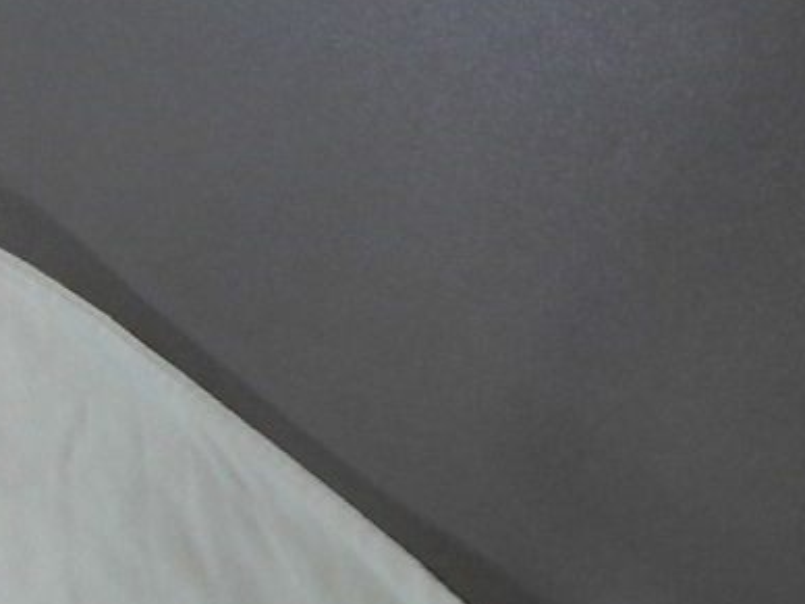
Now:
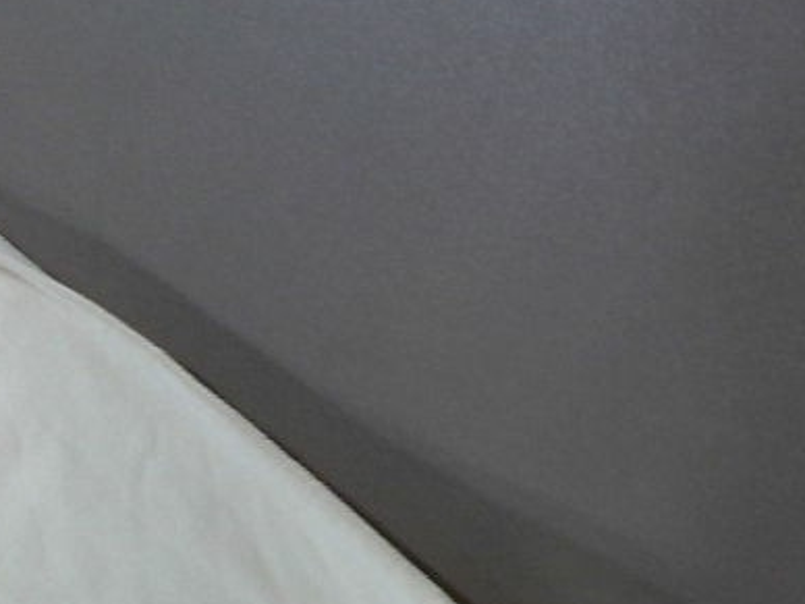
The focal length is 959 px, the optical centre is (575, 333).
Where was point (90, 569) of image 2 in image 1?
[15, 555]
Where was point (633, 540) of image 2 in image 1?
[586, 527]
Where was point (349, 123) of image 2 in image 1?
[290, 78]
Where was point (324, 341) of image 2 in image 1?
[261, 312]
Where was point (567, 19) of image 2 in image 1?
out of view
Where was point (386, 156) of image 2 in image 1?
[328, 113]
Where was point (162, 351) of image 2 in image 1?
[93, 323]
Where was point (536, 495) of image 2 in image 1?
[483, 477]
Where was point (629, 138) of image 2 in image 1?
[586, 91]
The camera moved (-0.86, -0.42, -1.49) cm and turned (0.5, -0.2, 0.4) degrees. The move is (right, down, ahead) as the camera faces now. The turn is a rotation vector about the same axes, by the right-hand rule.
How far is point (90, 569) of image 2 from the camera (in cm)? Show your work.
In image 1: (15, 555)
Lens distortion: small
Corrected for the turn = (15, 555) rotated by (-0.5, 0.2, -0.4) degrees = (20, 567)
Shift in x = 20 - 90 = -70 px
Pixels from centre = 20 - 575 = -555 px
Depth = (focal length * move right - pixels from centre * move ahead) / shift = (959 * (-0.86) - (-555) * (-1.49)) / (-70) = (-824.74 - 826.95) / (-70) = -1651.69 / (-70) = 23.6 cm
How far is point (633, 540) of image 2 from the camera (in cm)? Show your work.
In image 1: (586, 527)
Lens distortion: small
Corrected for the turn = (586, 527) rotated by (-0.5, 0.2, -0.4) degrees = (591, 536)
Shift in x = 591 - 633 = -42 px
Pixels from centre = 591 - 575 = 16 px
Depth = (focal length * move right - pixels from centre * move ahead) / shift = (959 * (-0.86) - 16 * (-1.49)) / (-42) = (-824.74 - (-23.84)) / (-42) = -800.9 / (-42) = 19.1 cm
